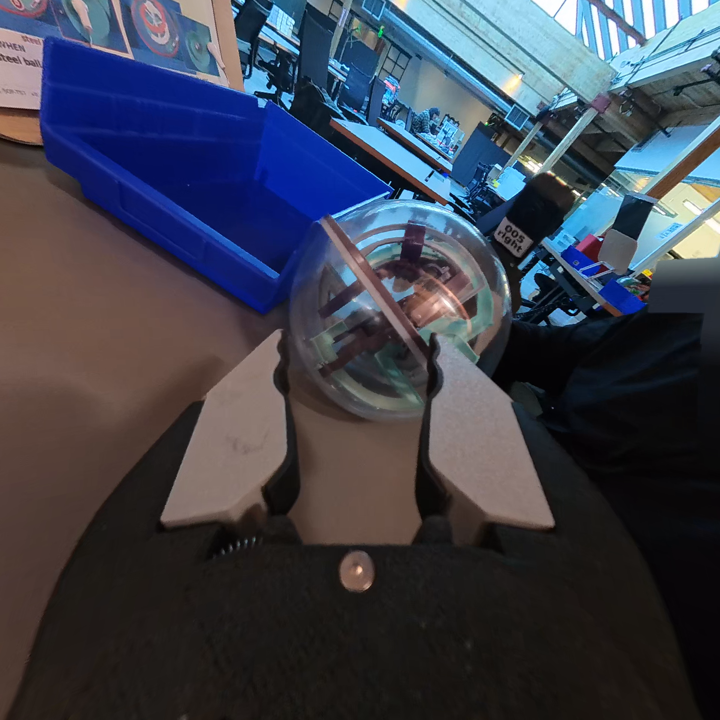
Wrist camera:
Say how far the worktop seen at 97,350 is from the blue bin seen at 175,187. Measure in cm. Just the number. 25
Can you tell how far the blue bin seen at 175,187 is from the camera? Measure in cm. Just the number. 34
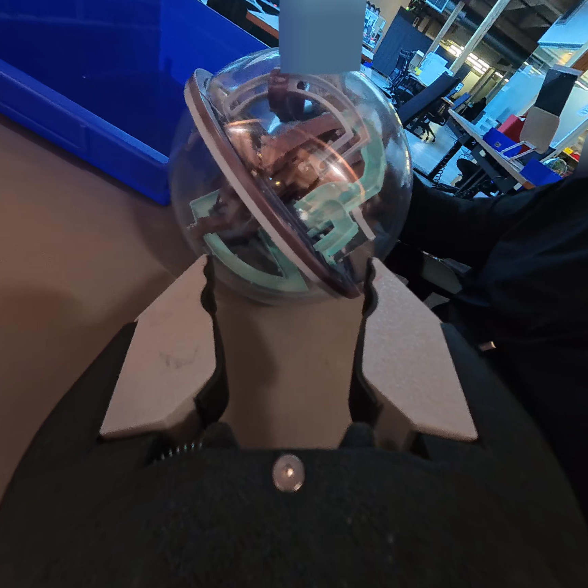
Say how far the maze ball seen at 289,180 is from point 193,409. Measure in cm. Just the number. 10
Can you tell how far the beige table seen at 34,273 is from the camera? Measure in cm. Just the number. 16
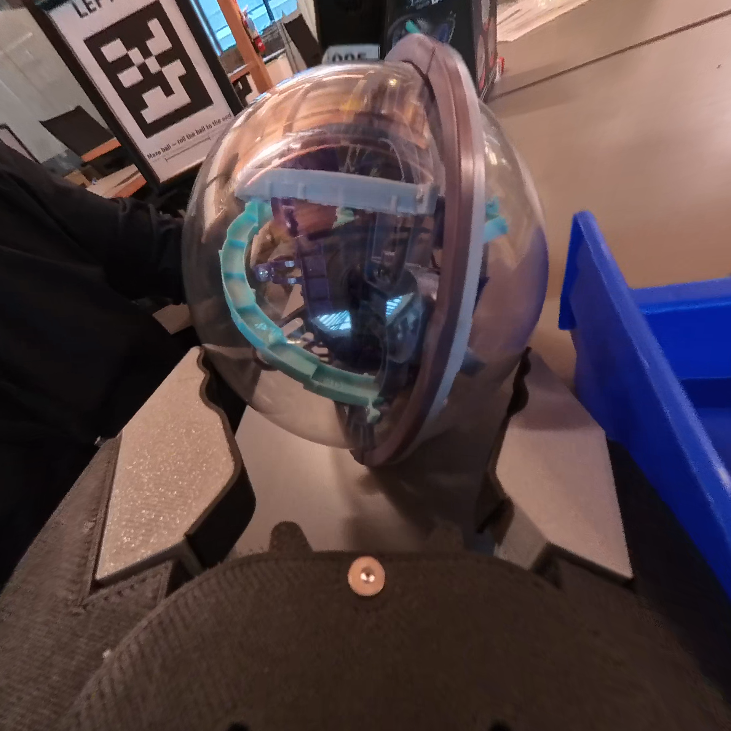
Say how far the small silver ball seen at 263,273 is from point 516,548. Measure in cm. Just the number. 10
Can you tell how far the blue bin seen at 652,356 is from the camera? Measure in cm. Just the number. 7
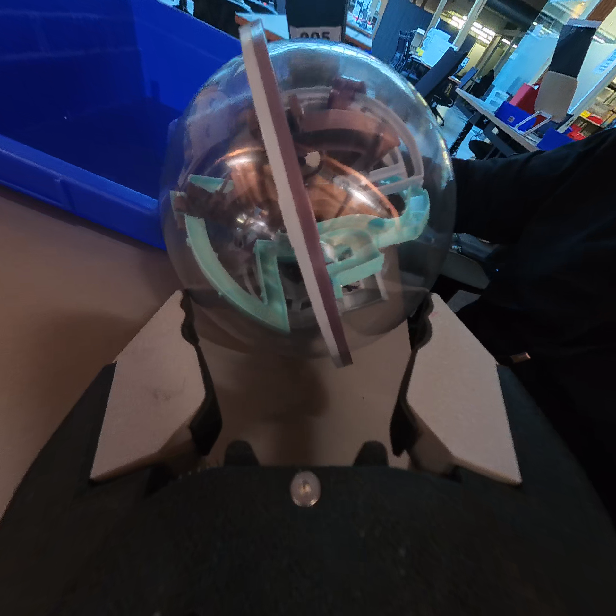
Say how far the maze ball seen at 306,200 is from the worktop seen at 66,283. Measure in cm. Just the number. 19
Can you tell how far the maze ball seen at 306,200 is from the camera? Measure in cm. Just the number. 7
